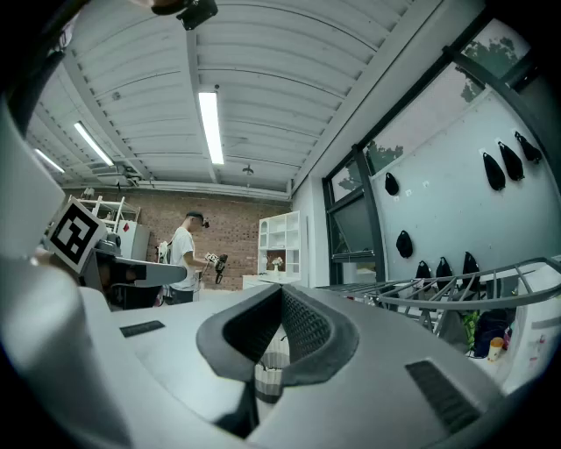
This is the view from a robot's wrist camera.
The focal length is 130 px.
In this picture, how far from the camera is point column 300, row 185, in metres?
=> 2.988
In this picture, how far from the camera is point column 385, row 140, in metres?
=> 1.208
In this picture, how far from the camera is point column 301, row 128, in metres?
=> 1.761
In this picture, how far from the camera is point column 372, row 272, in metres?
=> 1.433
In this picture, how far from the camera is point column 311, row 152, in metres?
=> 2.199
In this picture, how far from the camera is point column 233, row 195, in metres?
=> 3.138
